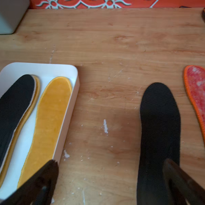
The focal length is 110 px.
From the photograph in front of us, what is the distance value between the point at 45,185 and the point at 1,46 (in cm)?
47.9

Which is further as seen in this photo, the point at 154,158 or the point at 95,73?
the point at 95,73

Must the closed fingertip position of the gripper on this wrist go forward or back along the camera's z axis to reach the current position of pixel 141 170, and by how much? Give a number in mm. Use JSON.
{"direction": "forward", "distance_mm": 99}

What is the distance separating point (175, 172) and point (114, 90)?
0.21 meters

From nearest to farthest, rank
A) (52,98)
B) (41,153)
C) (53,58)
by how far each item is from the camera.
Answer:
(41,153)
(52,98)
(53,58)

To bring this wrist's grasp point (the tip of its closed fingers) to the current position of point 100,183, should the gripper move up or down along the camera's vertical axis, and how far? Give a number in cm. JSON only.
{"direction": "down", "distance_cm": 8.1}

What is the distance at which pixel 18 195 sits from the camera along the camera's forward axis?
6.6 cm

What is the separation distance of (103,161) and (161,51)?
300 millimetres

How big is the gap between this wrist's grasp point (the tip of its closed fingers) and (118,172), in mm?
128

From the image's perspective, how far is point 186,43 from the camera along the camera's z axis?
1.011 ft

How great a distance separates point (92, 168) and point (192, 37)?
0.41 metres

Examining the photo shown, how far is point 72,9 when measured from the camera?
1.460ft

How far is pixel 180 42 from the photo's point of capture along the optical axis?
31.2 cm

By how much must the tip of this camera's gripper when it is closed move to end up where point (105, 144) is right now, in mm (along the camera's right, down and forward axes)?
(-1, 27, 130)

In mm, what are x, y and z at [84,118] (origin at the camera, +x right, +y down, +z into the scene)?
(-37, 32, 252)

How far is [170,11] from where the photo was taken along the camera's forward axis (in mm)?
377

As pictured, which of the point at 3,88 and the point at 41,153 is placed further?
the point at 3,88

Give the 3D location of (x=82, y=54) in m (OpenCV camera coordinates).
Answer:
(-0.058, -0.129, 0.335)

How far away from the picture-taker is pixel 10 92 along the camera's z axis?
28.1cm

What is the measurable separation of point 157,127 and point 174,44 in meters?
0.24

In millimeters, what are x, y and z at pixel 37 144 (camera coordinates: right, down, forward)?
(-124, 76, 233)

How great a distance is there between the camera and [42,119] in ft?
0.83

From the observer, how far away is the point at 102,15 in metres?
0.41

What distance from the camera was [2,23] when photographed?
0.38 metres

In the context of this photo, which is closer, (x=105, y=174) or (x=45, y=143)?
(x=105, y=174)

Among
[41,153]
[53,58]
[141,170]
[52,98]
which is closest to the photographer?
[141,170]

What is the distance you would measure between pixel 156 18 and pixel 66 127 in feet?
1.39
